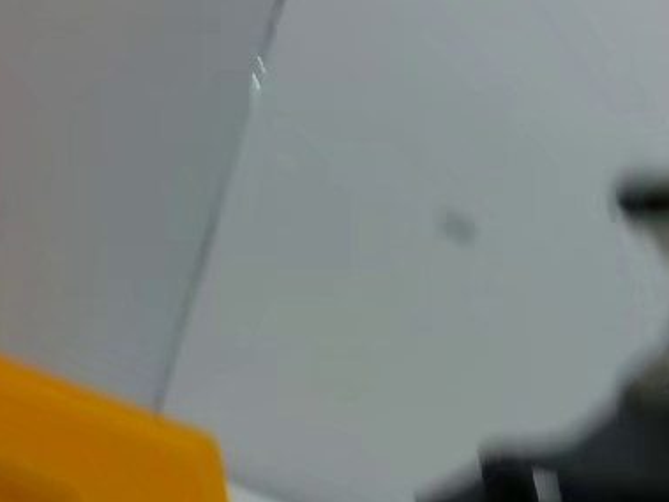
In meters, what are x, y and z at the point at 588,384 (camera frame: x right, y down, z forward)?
(0.196, 0.104, 0.846)

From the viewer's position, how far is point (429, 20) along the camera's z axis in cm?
87.1

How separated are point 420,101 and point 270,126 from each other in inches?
4.88

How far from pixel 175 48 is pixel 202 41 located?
0.04m

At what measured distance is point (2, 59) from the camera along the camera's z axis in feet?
1.90

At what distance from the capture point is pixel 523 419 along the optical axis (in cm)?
85.5

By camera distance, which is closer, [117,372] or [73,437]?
[73,437]

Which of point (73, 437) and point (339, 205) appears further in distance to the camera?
point (339, 205)

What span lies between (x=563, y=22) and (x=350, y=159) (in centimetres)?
19.2

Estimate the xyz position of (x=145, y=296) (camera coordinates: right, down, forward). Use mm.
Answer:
(-147, 35, 832)

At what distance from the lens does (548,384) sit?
0.85 m

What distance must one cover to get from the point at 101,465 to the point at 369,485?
362 mm

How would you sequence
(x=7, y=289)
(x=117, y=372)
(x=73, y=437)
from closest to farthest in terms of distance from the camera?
(x=73, y=437) → (x=7, y=289) → (x=117, y=372)

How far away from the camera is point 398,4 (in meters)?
0.88

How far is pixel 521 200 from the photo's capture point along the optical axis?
0.86 metres

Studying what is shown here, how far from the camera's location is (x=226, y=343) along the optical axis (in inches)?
35.47

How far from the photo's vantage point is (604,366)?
0.84 metres

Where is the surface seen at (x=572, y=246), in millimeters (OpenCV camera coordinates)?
(183, -3, 849)

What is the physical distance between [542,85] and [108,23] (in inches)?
13.88

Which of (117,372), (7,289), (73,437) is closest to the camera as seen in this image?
(73,437)

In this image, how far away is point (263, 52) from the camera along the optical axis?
0.89 meters

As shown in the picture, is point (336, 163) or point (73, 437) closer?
point (73, 437)

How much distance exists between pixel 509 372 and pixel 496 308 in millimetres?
51
